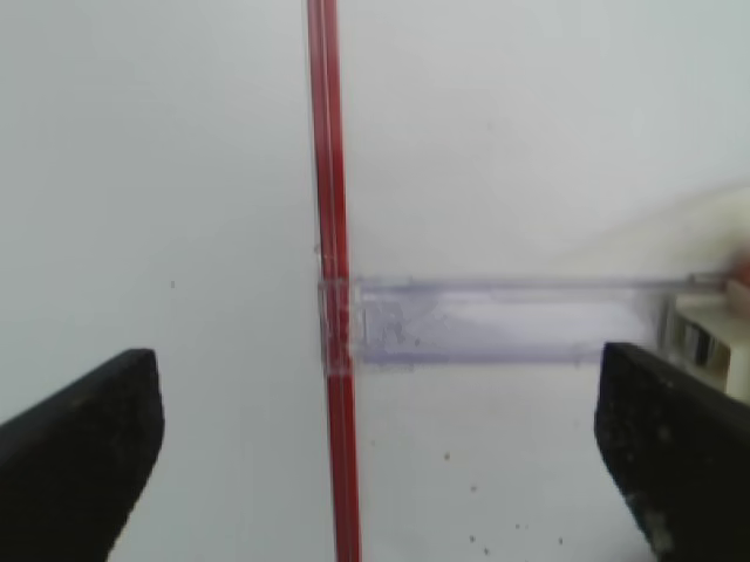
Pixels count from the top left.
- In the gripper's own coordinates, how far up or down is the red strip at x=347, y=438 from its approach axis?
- Down 0.095 m
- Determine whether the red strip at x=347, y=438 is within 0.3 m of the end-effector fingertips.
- Yes
